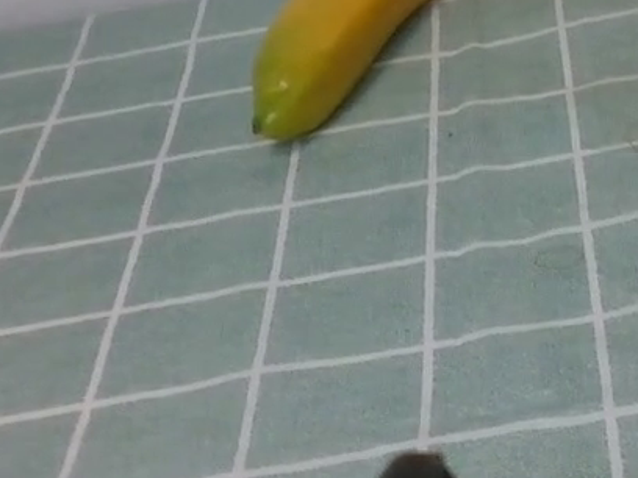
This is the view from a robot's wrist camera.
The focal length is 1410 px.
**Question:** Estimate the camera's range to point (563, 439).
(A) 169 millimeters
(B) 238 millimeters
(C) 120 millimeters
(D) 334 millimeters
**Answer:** D

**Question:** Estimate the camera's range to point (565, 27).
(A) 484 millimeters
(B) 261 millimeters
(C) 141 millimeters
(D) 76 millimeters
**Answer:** A

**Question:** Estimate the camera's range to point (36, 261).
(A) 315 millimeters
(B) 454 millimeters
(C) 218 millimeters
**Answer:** B

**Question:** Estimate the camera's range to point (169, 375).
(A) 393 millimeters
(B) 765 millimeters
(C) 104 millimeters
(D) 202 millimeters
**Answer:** A

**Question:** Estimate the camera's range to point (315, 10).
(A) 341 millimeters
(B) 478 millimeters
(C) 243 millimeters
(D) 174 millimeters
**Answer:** B

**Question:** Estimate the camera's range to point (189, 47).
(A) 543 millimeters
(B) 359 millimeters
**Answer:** A

